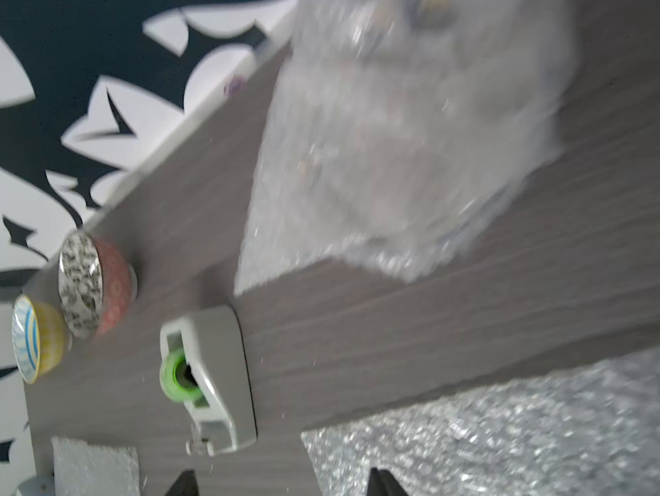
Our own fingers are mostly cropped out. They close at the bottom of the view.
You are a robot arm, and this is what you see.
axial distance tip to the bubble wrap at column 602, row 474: 4 centimetres
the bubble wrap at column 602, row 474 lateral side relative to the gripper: right
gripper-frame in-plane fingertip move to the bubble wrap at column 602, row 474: right by 15 centimetres / down by 5 centimetres
